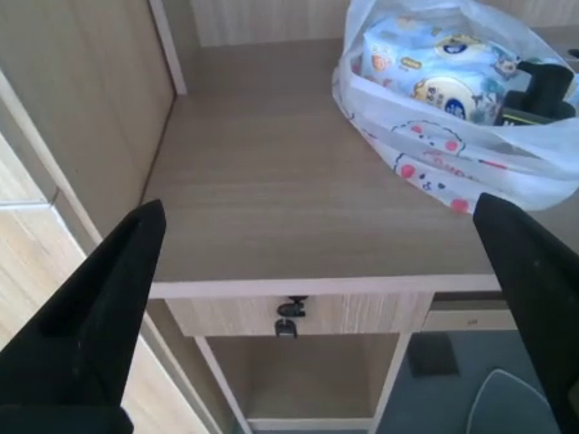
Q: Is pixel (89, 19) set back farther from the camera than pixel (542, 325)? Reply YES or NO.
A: YES
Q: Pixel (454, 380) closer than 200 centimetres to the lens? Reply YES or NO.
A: YES
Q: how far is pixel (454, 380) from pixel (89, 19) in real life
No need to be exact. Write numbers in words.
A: ninety-eight centimetres
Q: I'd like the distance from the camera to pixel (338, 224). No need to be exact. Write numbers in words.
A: forty-four centimetres
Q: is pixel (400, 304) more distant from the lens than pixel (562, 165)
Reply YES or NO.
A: YES
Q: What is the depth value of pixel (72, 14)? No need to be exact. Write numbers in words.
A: thirty-four centimetres
